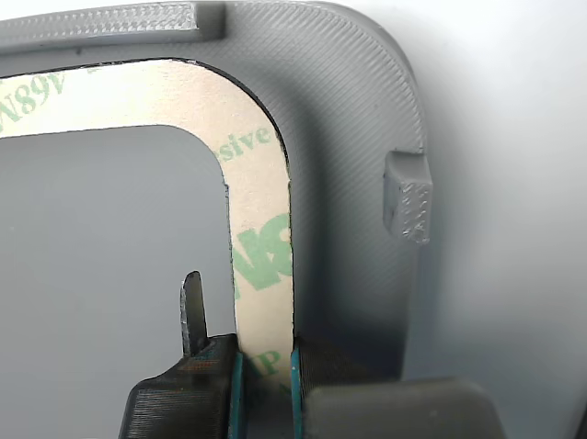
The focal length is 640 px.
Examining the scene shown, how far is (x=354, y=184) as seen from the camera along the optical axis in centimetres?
13.6

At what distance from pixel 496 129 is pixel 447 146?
0.052 feet

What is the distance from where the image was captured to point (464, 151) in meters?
0.182

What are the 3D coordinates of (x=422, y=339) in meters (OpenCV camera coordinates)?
(0.043, 0.040, 0.205)

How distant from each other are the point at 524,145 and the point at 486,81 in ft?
0.075

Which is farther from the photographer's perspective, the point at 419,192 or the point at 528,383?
the point at 528,383

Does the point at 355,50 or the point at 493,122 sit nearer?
the point at 355,50

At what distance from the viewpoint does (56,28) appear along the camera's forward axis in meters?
0.114

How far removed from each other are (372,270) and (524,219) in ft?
0.232

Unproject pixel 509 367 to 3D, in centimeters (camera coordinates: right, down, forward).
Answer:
(7.5, 5.1, 20.4)

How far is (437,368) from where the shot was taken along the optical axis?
20.8cm

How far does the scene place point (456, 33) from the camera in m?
0.170

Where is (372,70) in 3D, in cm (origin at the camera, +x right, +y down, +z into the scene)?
(1.6, -3.1, 12.6)

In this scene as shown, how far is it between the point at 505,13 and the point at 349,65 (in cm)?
7.0

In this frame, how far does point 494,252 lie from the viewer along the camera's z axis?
19.1 centimetres

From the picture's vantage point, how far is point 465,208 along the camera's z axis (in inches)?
7.38

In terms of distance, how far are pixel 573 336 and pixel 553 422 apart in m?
0.038

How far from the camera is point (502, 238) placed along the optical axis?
18.9 centimetres

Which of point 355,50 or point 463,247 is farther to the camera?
point 463,247

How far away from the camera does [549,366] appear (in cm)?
20.2
